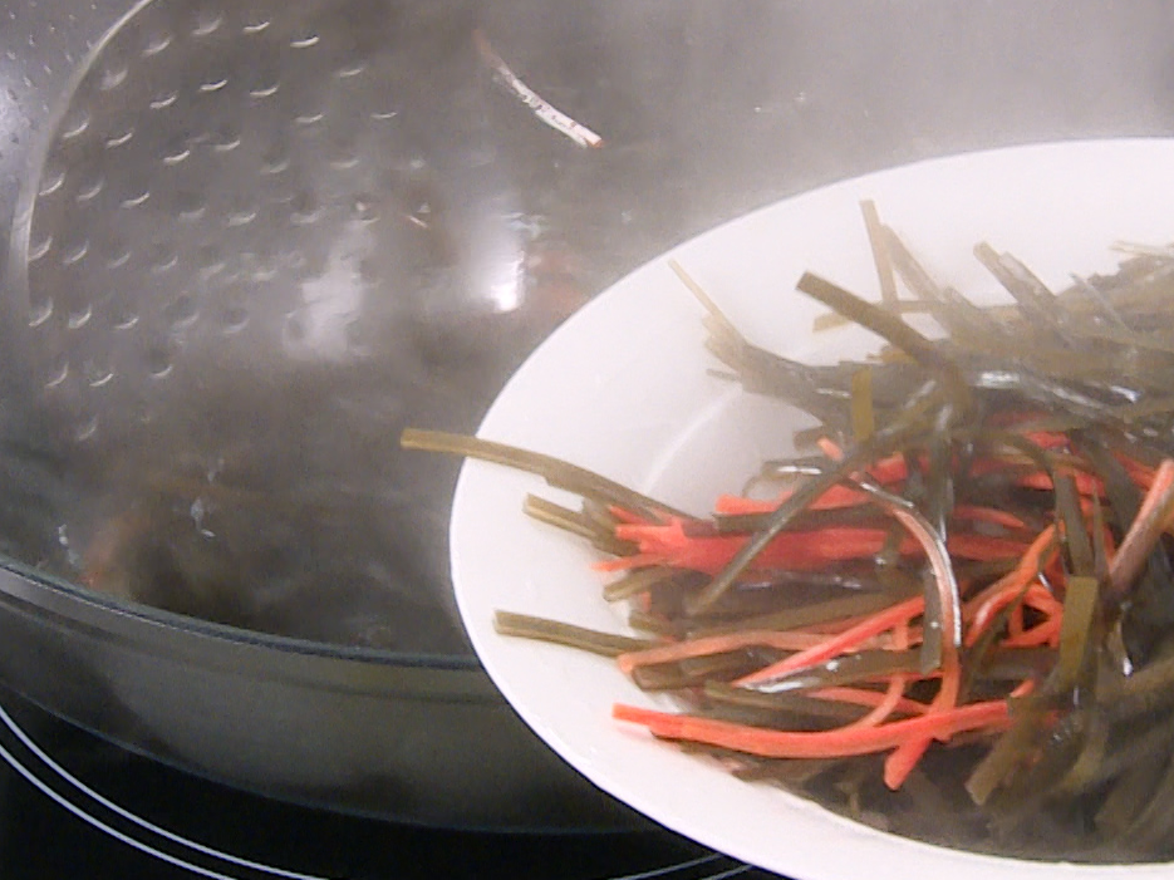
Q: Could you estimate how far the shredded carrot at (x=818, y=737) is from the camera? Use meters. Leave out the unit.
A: 0.441
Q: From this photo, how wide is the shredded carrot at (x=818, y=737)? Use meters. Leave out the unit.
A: 0.004
